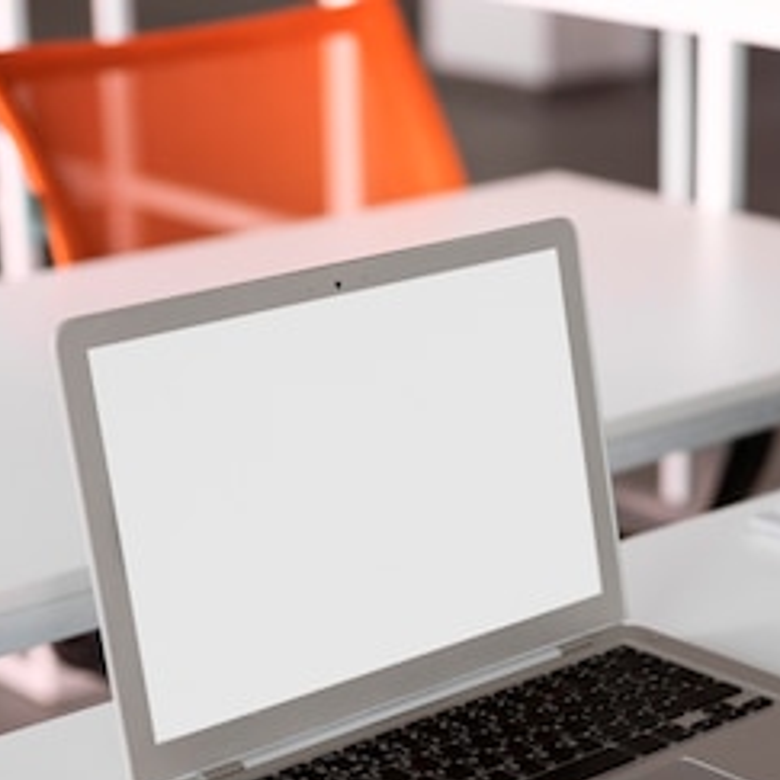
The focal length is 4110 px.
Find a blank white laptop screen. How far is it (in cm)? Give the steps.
Location: (309, 499)
Endpoints: (136, 582), (572, 383)
Span in pixels = √((572 - 136)² + (582 - 383)²) = 479 px
True span ≈ 22.1 cm
Distance from the camera = focal length × true span / span in pixels = 4110 × 22.1 / 479 = 189.6 cm
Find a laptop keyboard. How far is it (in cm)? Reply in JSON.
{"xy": [492, 755], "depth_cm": 187.7}
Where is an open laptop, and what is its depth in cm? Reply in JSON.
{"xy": [418, 598], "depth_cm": 192.7}
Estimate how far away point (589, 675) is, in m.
1.969
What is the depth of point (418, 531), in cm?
192.5
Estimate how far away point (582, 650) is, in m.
2.001
